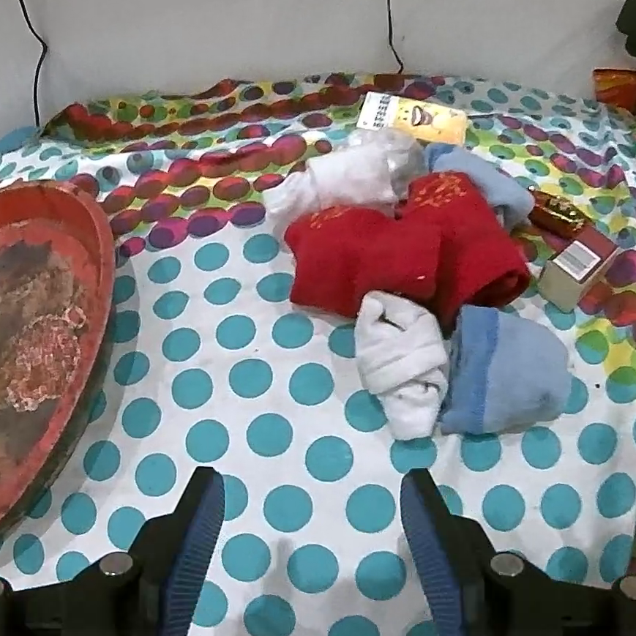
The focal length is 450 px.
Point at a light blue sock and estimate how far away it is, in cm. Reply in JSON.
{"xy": [503, 189], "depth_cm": 25.6}
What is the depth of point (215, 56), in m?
0.381
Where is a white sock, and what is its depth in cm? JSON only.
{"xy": [401, 358], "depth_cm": 21.1}
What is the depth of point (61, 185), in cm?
30.2
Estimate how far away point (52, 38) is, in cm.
32.3
